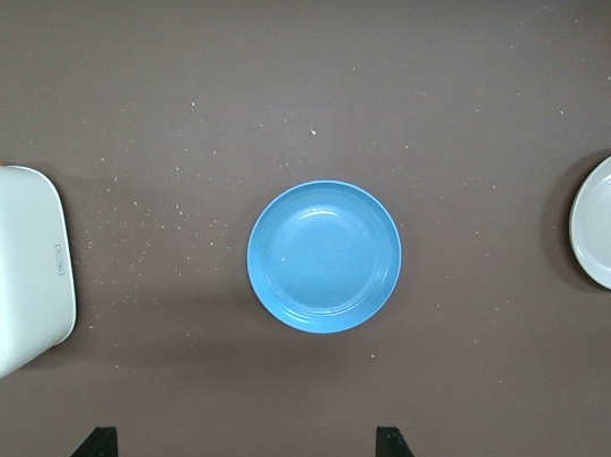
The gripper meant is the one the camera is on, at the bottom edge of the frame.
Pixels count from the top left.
<question>In tool terms, how much left/right and up/down until the tool tip points at the blue plate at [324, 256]? Answer in cm. Roughly is fine. Answer in JSON. Use signs: + is right and up.</question>
<answer>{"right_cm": 7, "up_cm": 5}</answer>
<question>hmm, the toaster... left of my hand or right? Answer in JSON.</question>
<answer>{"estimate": "left"}</answer>
<question>How far ahead of the fingertips, along the approach axis, is the blue plate? Answer in cm. Roughly is fine. Answer in JSON.</question>
<answer>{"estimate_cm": 42}</answer>
<question>Along the approach vector, what's the offset from the TCP to the toaster? Answer in cm. Roughly is fine. Answer in JSON.</question>
<answer>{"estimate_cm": 26}</answer>
